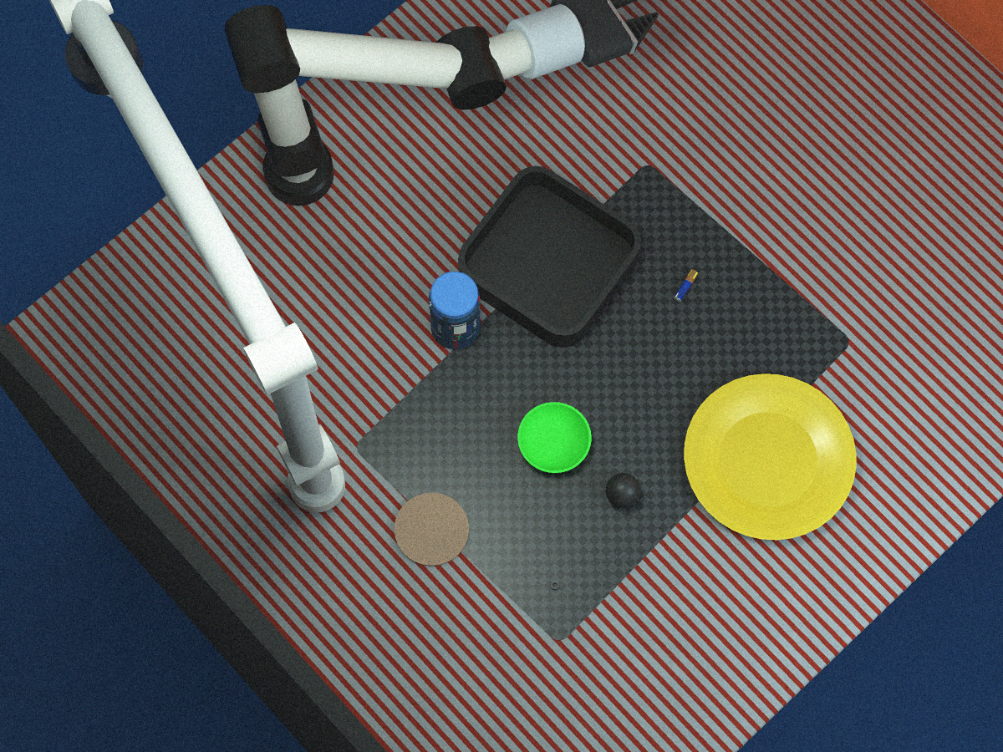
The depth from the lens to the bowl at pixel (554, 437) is 2.54 m.
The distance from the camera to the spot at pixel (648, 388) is 2.57 m.
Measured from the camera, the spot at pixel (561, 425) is 2.55 m away.
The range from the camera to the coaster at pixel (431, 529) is 2.51 m.
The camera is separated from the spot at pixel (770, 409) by 2.56 m.
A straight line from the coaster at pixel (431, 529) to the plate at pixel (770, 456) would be 0.43 m long.
